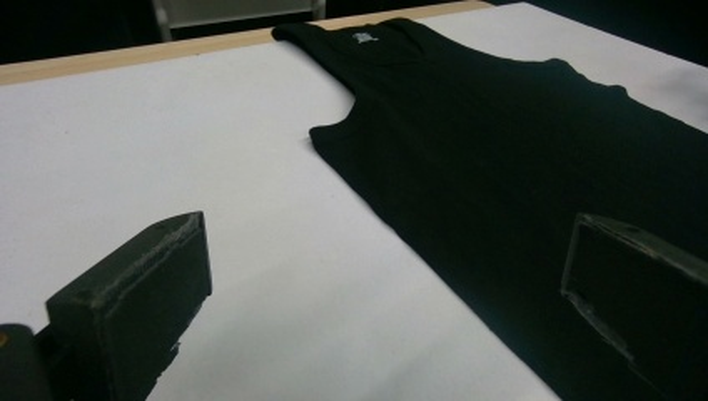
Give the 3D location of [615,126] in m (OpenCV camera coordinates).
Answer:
(0.257, -0.073, 0.353)

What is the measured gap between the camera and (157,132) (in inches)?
11.03

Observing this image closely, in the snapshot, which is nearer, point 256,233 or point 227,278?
point 227,278

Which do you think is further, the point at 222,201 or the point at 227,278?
the point at 222,201

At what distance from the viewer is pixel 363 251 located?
21.8 cm

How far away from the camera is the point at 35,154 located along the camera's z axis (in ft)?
0.820

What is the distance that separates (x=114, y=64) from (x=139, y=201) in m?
0.259

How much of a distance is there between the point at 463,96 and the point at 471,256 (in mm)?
207

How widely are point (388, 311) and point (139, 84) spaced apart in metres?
0.303

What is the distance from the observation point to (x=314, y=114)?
32.0cm

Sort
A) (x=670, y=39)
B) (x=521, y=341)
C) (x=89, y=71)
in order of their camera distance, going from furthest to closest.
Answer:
(x=670, y=39)
(x=89, y=71)
(x=521, y=341)

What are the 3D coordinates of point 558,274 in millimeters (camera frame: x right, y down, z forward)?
(123, 45, 217)

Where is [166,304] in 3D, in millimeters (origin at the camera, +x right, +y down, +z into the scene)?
(-37, 21, 71)

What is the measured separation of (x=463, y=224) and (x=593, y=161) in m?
0.155

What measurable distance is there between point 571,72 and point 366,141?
0.313 meters

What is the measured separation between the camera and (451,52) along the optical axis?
0.449 metres

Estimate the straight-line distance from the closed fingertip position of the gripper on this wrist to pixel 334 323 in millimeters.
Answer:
91

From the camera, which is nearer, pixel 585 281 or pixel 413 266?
pixel 585 281

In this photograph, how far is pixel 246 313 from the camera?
0.599ft

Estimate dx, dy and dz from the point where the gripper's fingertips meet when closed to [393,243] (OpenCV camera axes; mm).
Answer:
(15, 19, 111)

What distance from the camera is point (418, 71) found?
399 millimetres

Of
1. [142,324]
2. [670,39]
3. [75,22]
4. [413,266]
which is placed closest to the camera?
[142,324]

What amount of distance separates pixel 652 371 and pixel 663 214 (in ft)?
0.871

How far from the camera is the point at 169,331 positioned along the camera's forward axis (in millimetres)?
72

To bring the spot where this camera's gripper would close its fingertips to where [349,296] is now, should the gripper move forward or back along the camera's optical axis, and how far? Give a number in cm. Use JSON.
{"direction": "forward", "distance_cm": 8.1}

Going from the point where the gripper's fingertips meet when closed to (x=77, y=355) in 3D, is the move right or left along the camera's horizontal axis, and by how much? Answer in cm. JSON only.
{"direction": "left", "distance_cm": 5.2}

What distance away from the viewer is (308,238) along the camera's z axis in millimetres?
221
